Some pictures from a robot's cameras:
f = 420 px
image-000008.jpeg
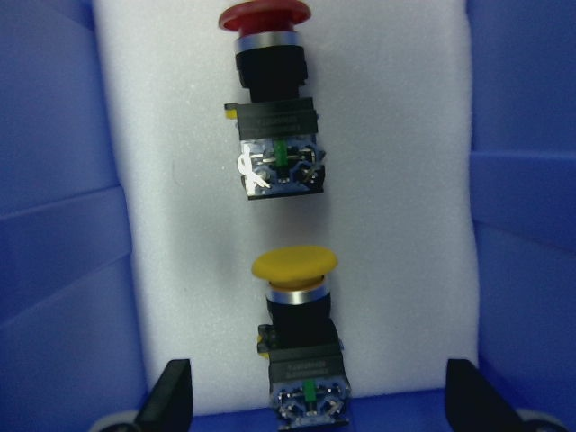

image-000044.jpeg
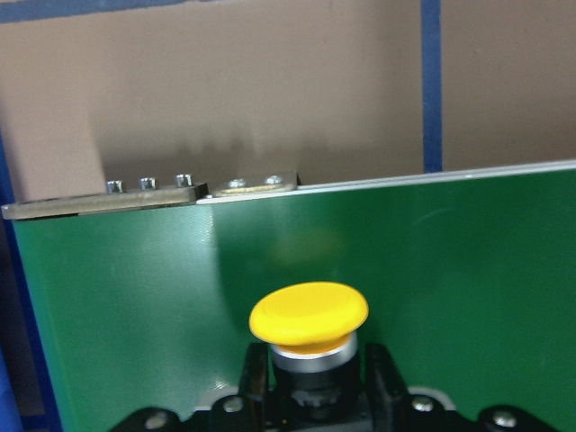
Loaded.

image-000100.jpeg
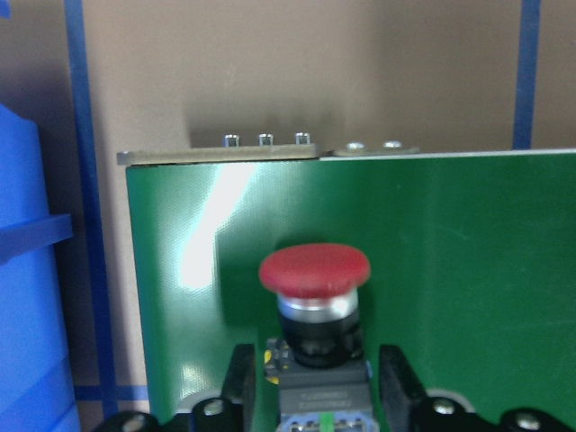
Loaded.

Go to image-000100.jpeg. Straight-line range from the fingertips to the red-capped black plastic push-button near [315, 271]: 4.7 cm.
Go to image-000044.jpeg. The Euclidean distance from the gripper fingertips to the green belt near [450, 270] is 6.4 cm.
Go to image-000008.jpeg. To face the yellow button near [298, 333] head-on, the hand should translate 0.9 cm to the left and 0.4 cm up.
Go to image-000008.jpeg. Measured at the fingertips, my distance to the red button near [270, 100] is 10.7 cm.
